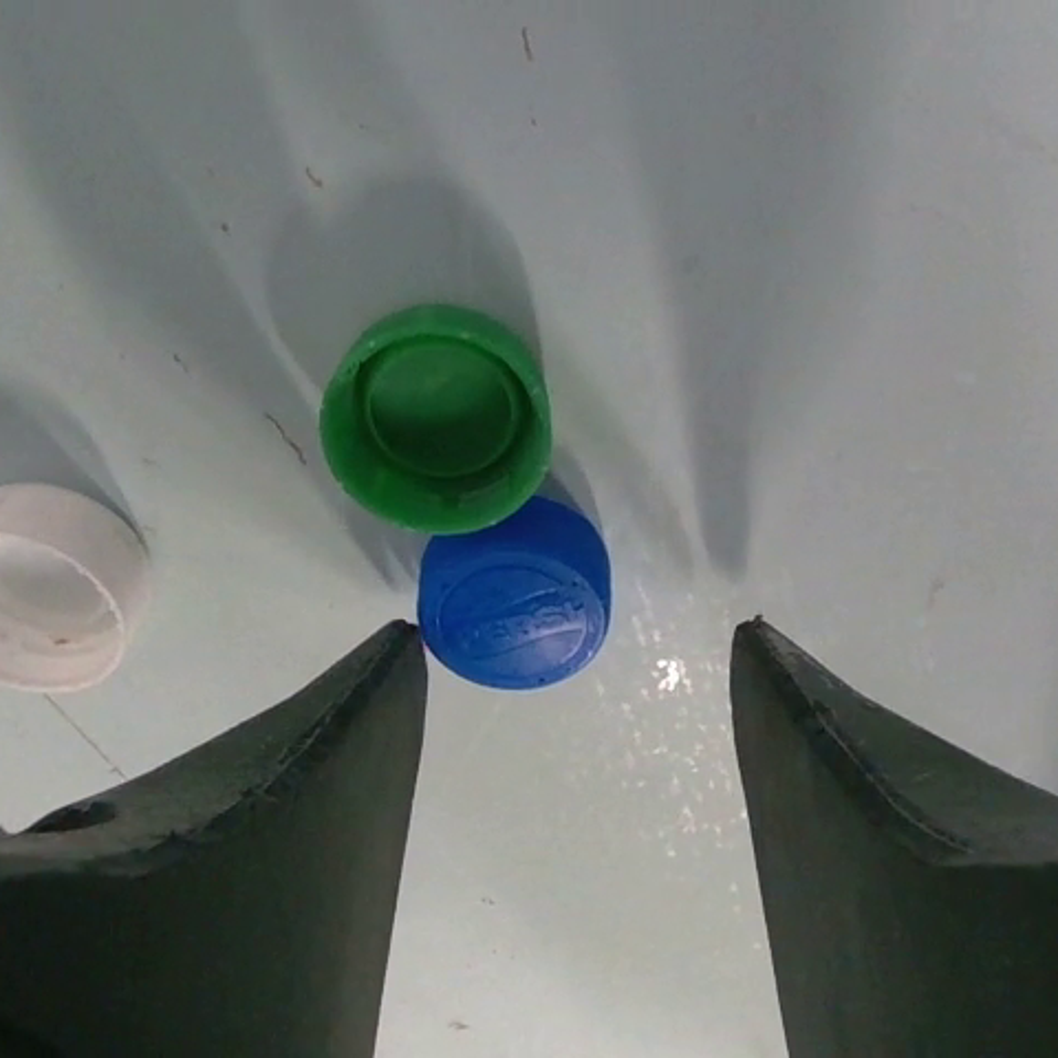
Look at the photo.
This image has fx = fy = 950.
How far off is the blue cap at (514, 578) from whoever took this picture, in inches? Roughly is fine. 5
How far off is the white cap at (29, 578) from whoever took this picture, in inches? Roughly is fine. 6
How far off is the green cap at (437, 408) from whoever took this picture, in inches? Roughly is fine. 5
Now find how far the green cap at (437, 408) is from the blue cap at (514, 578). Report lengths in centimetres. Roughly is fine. 3
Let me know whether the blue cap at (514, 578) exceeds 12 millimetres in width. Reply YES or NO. YES
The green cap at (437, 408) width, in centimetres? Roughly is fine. 3
